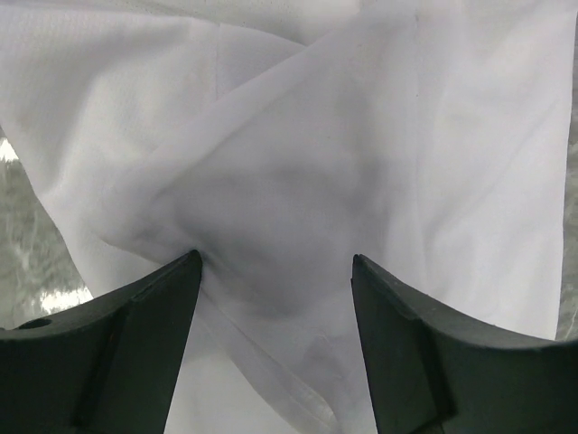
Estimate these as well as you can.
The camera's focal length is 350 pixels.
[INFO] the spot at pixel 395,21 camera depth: 15.2 cm
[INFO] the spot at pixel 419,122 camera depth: 16.7 cm
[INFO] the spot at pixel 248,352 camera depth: 17.6 cm
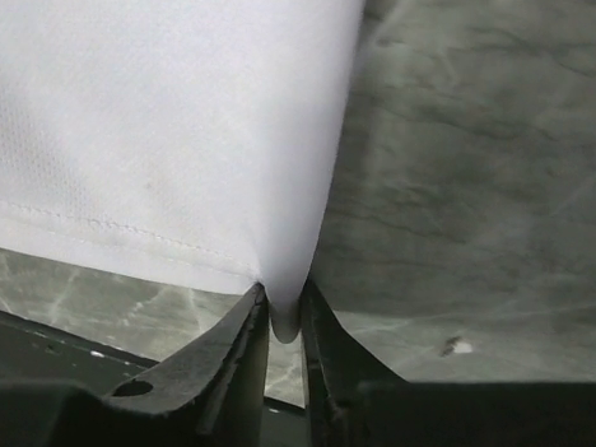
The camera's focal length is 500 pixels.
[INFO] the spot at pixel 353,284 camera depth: 14.2 cm
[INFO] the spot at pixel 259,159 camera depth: 11.8 cm
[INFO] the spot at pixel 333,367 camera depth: 8.4 cm
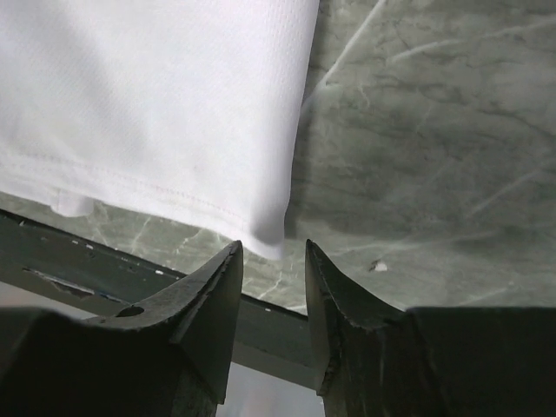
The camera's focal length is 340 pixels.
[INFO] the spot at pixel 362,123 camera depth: 11.9 cm
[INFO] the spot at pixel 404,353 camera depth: 3.7 cm
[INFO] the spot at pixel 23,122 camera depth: 16.3 cm
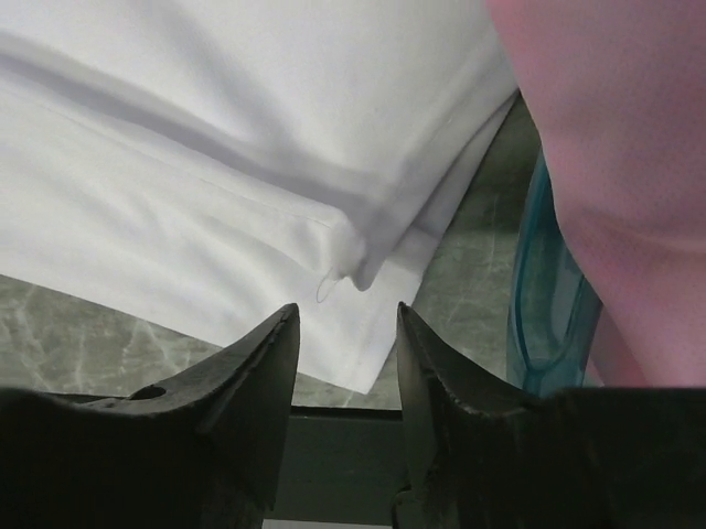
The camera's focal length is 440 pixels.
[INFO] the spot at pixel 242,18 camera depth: 15.4 cm
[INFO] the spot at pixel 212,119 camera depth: 17.5 cm
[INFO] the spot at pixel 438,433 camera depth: 6.7 cm
